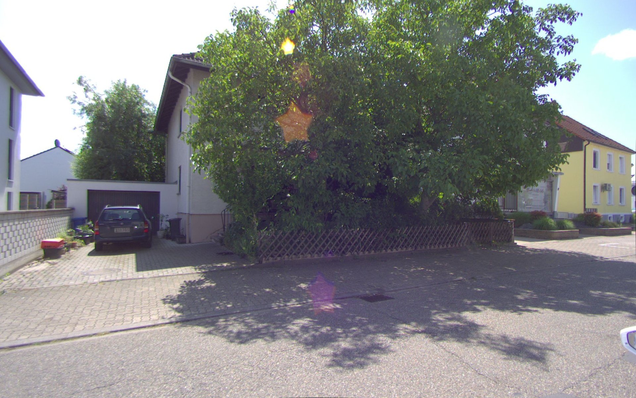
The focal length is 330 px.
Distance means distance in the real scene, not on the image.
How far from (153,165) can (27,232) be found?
1590 centimetres

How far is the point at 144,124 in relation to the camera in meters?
19.7

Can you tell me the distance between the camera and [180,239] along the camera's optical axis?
468 inches

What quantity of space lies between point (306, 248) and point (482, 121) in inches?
228

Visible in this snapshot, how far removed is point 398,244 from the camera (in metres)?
10.7

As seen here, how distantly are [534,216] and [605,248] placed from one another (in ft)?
17.1

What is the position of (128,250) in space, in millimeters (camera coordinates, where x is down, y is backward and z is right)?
(1366, -9517, -5611)

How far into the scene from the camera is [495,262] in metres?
9.24

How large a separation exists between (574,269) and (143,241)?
514 inches

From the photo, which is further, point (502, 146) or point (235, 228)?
point (502, 146)

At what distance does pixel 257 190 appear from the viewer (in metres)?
8.36

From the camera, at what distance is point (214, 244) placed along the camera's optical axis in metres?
10.4

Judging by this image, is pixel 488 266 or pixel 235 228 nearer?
pixel 488 266

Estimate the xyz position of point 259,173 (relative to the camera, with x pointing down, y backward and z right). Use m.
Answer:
(-0.65, -8.02, -1.49)

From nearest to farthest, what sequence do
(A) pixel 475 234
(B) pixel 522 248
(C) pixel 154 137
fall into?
(B) pixel 522 248, (A) pixel 475 234, (C) pixel 154 137

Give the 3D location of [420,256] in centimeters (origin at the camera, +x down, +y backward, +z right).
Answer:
(157, -959, 294)

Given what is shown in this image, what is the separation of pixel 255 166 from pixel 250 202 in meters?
1.23

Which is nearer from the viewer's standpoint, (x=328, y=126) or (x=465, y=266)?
(x=328, y=126)

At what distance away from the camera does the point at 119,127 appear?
19583 mm

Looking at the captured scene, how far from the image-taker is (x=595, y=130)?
118 feet

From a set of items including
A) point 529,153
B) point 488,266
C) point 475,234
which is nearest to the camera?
point 488,266

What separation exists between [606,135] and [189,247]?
4410 centimetres

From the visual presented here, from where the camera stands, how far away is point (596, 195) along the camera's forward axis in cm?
3036
